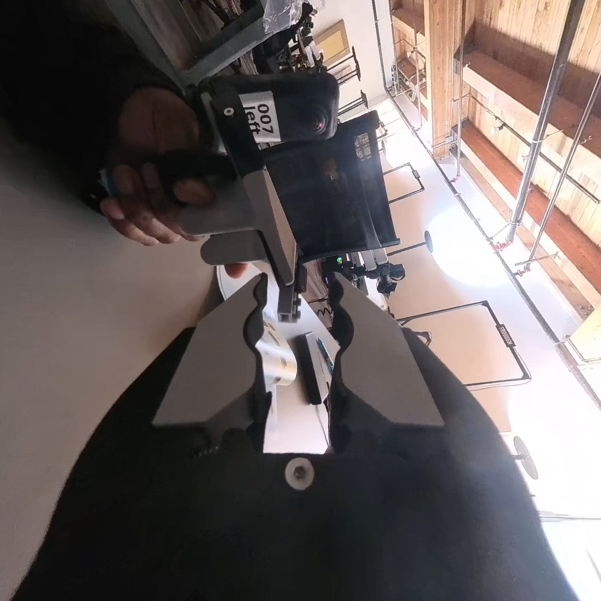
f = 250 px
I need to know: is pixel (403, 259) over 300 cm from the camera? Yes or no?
Yes
